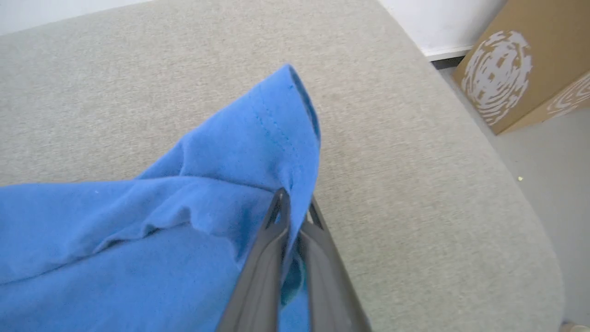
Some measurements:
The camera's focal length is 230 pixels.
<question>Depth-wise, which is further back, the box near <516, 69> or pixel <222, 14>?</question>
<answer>the box near <516, 69></answer>
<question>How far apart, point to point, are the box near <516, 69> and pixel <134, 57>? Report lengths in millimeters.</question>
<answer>771 millimeters</answer>
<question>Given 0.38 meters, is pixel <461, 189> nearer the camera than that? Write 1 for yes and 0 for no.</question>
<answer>1</answer>
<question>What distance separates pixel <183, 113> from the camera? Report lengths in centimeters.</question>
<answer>19.0 centimeters</answer>
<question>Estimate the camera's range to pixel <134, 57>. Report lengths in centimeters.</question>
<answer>22.1 centimeters</answer>
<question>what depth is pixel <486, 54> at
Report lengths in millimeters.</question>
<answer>591 millimeters</answer>
